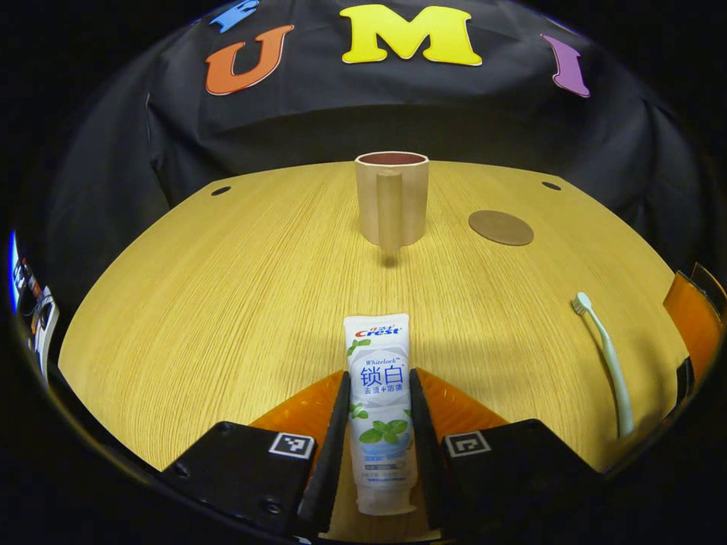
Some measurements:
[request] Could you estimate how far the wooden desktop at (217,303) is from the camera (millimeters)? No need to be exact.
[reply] About 200 mm
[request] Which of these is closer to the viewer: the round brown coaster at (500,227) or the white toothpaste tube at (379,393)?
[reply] The white toothpaste tube
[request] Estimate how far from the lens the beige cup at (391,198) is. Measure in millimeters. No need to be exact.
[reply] About 182 mm
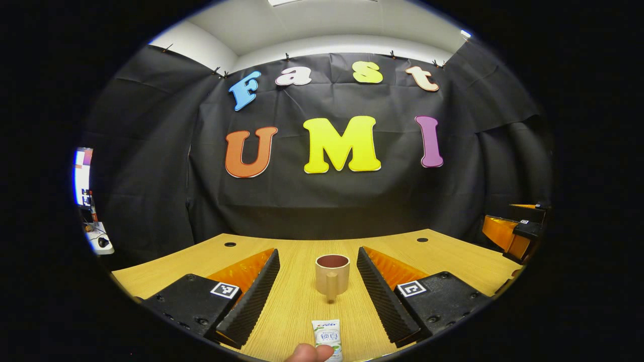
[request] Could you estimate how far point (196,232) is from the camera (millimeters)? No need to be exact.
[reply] About 646 mm
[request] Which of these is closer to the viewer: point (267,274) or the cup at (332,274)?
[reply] Point (267,274)
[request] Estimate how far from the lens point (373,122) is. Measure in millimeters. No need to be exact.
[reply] About 685 mm
